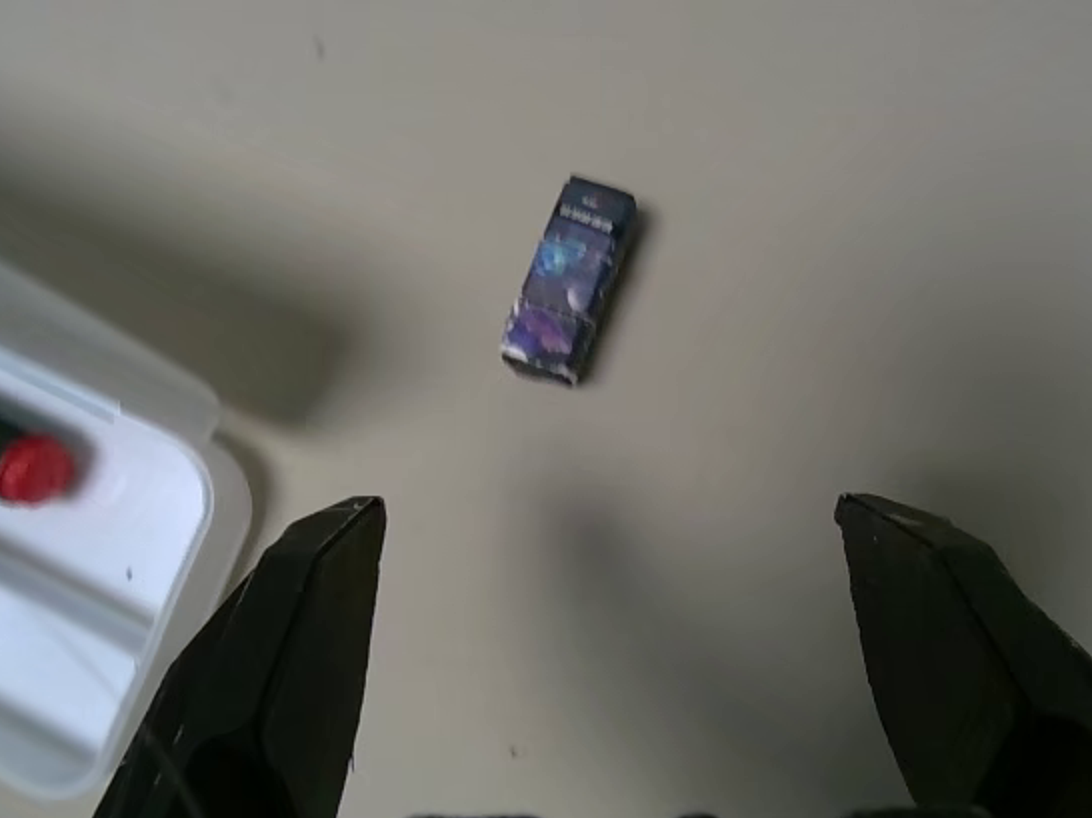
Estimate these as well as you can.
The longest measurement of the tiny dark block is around 4.2 centimetres.
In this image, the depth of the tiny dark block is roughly 16.3 centimetres.
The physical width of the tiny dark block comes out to 1.7 centimetres.
